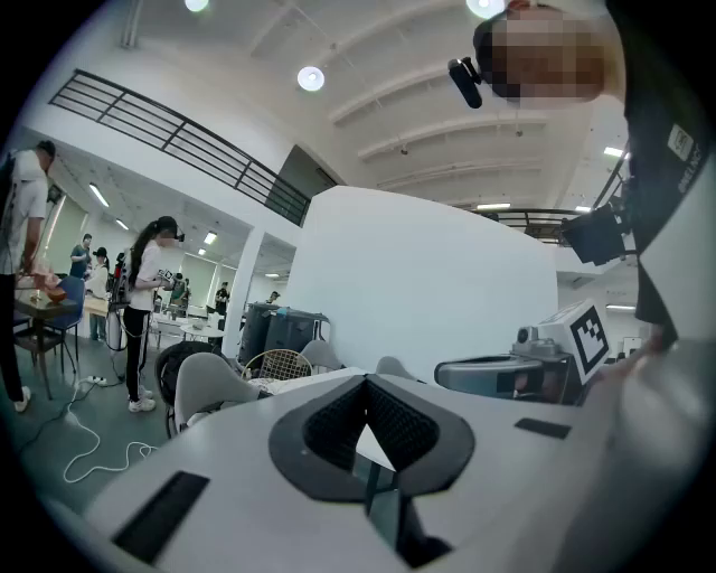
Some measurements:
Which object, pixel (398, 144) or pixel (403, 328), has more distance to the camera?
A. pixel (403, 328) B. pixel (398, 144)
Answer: B
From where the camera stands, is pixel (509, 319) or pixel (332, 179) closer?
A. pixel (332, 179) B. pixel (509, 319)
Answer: B
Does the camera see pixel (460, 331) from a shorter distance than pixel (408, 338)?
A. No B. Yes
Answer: B
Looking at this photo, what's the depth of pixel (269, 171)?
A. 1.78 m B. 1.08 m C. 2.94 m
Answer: C
